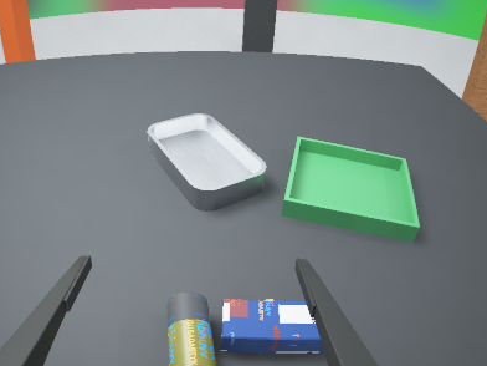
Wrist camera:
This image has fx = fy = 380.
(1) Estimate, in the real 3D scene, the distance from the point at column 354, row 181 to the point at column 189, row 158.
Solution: Around 16.2 centimeters.
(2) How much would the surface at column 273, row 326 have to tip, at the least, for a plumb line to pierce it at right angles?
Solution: Around 0 degrees.
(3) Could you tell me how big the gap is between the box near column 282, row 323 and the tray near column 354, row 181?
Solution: Around 9.1 centimeters.
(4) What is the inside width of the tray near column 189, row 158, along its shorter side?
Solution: Around 6.5 centimeters.
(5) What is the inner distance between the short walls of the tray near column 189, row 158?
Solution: Around 11.6 centimeters.
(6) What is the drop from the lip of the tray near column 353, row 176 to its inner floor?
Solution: Around 1.4 centimeters.
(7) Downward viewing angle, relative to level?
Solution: Around 38 degrees.
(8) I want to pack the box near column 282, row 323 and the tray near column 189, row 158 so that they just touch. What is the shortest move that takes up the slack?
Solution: Around 10.1 centimeters.
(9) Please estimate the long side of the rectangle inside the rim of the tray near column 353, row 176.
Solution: Around 10.9 centimeters.
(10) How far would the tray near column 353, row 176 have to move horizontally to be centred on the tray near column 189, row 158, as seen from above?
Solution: Around 14.3 centimeters.
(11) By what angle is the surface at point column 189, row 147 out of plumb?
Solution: Around 90 degrees.
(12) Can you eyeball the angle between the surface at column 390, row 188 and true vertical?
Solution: Around 90 degrees.
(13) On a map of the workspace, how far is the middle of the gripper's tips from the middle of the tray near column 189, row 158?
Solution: Around 18.6 centimeters.
